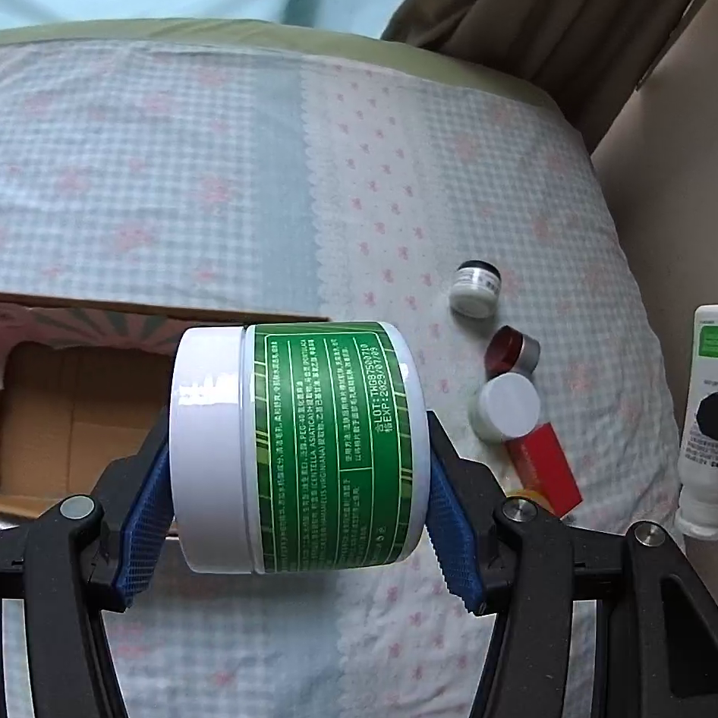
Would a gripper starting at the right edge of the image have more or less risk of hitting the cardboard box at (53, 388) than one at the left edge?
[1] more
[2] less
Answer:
[2]
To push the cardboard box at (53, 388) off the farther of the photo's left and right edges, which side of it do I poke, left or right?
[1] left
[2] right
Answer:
[1]
